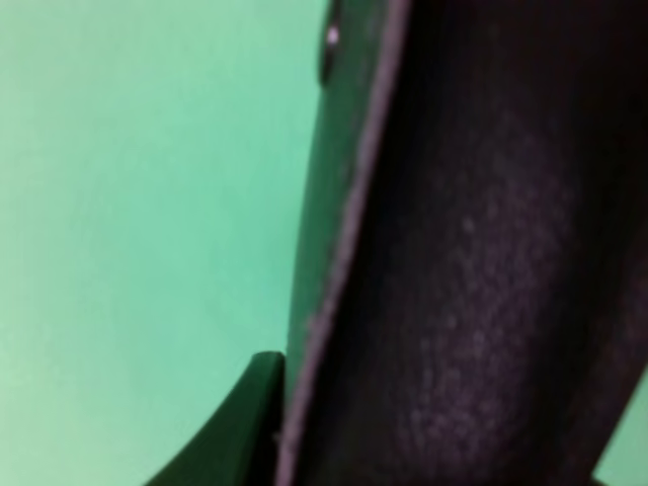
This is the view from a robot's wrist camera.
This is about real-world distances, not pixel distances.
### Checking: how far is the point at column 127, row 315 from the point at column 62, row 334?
2.6 centimetres

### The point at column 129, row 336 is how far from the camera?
23.4 centimetres

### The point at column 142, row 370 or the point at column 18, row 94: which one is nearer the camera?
The point at column 18, row 94

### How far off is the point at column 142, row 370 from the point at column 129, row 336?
1.5 centimetres

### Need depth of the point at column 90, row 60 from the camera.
19.7 centimetres

